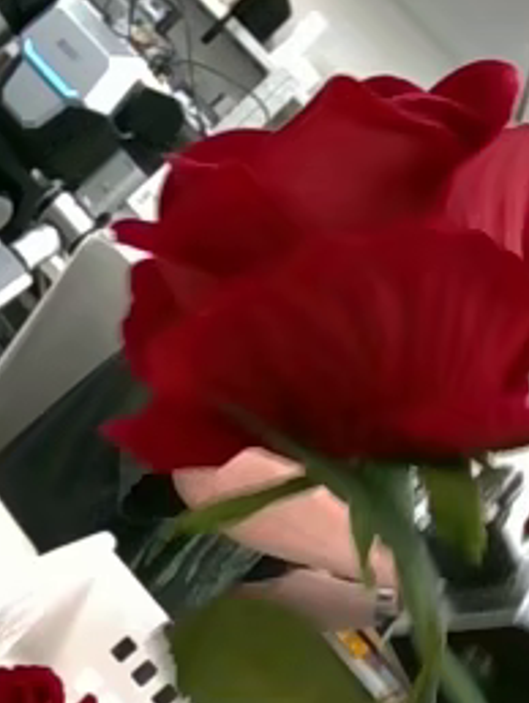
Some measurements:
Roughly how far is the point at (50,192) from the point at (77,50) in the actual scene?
0.28 meters.

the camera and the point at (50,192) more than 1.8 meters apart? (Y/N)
Y.

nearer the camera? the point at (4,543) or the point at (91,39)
The point at (4,543).

